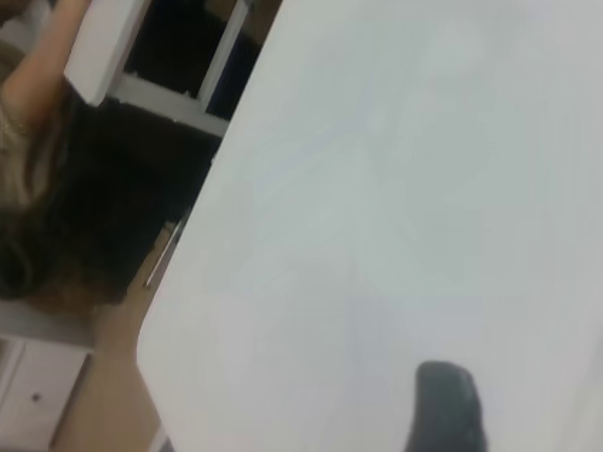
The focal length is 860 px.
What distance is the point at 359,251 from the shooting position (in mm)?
452

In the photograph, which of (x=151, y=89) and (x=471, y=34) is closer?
(x=471, y=34)

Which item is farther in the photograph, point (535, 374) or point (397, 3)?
point (397, 3)

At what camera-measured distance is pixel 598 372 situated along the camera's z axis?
31.2 centimetres

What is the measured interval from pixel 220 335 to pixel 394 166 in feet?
0.586

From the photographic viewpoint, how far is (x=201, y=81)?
56.74 inches

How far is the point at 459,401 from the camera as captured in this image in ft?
0.366

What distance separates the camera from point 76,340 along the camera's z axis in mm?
2424

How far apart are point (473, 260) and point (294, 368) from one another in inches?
5.45

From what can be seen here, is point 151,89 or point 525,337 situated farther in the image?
point 151,89

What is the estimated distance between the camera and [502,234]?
36.7 cm

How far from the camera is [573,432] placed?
31.5 centimetres

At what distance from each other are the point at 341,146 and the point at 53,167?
1.276 meters

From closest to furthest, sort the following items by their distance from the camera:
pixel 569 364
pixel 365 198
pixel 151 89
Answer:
pixel 569 364
pixel 365 198
pixel 151 89

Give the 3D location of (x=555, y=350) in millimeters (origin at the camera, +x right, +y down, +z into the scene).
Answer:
(97, 47, 330)

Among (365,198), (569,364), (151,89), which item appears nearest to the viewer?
(569,364)

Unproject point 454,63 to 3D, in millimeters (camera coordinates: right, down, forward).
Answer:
(76, -81, 427)

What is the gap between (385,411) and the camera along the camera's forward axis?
0.403 meters

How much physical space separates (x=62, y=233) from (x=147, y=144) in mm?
264

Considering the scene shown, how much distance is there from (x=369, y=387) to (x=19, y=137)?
51.79 inches

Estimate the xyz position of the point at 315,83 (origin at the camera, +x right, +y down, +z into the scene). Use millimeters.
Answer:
(9, -90, 541)

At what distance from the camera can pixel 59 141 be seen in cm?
164.0

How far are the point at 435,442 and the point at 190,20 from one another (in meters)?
1.405
